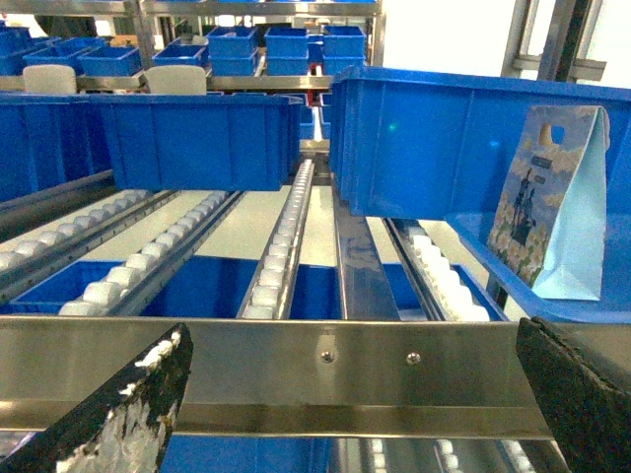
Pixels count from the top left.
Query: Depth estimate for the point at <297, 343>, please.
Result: 26.1 cm
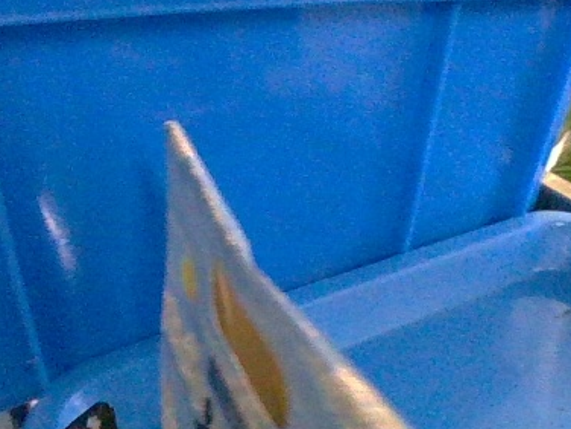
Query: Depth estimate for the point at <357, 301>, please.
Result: 30.7 cm
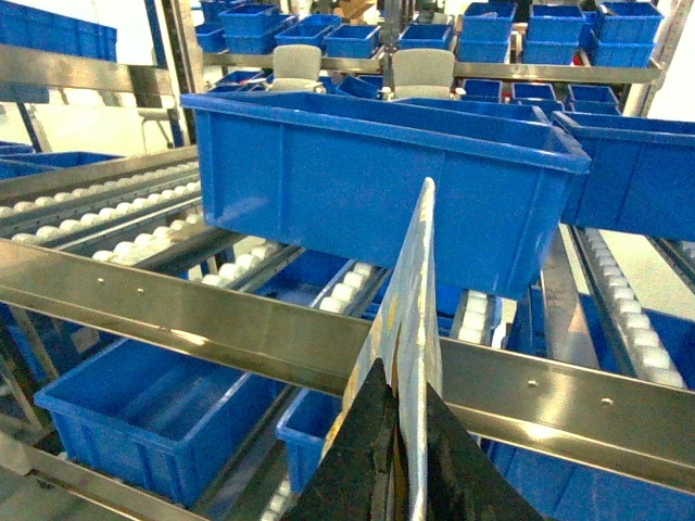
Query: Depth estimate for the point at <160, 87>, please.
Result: 120.2 cm
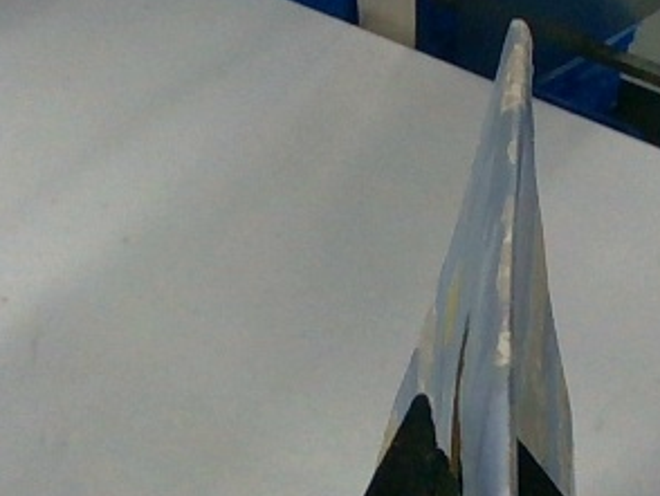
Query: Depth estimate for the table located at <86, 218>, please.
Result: 37.9 cm
